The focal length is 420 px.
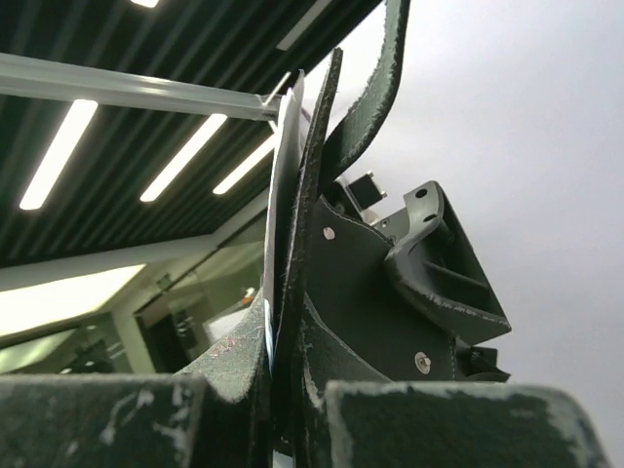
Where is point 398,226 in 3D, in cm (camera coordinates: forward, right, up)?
(26.5, 5.4, 0.5)

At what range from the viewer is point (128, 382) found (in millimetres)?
34

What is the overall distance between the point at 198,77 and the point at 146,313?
3.514 m

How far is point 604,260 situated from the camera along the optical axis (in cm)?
51.0

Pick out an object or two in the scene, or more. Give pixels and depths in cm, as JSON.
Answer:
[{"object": "holder", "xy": [309, 195], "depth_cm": 10.8}]

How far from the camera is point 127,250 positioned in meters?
4.262

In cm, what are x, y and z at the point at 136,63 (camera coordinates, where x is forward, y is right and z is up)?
(201.6, -85.3, 82.9)

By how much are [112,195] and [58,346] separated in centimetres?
265.5

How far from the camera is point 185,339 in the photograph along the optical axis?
4.764 metres

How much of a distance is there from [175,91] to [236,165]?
309.3 centimetres

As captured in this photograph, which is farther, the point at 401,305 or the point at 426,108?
the point at 426,108

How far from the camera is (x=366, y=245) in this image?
0.173 metres

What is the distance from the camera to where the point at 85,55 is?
1.844 metres

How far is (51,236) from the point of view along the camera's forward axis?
3.292m

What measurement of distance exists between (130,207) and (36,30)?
6.423 ft

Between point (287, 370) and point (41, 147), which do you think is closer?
point (287, 370)

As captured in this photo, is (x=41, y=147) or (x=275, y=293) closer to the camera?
(x=275, y=293)

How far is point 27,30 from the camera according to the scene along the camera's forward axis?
5.323 feet
